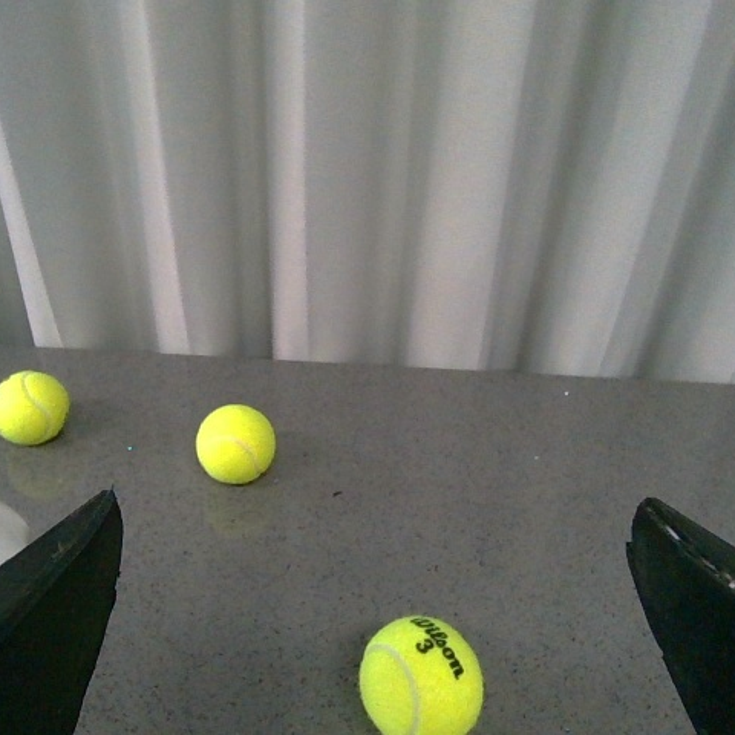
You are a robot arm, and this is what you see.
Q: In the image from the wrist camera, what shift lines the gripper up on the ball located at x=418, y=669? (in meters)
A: Shift it 0.046 metres right and 0.226 metres down.
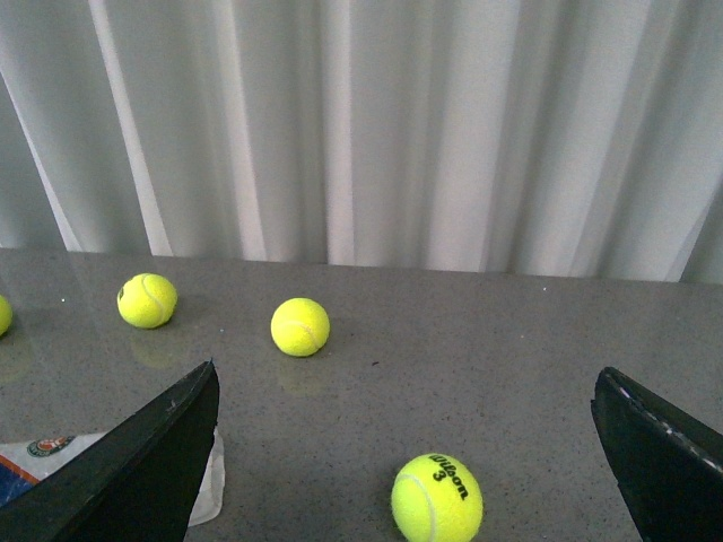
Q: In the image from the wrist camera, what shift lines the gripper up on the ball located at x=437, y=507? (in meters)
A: Shift it 0.045 metres right and 0.228 metres down.
